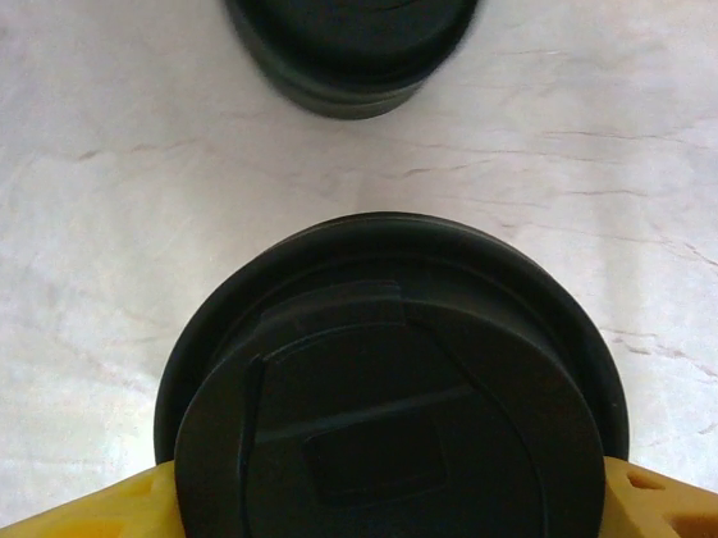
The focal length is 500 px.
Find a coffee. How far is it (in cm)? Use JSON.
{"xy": [389, 419], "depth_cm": 7.6}
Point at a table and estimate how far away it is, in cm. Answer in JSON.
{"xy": [696, 163], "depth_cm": 23.4}
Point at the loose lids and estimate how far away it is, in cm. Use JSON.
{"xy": [352, 48], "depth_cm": 14.8}
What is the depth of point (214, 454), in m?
0.077
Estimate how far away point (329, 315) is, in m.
0.072
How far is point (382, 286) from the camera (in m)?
0.075
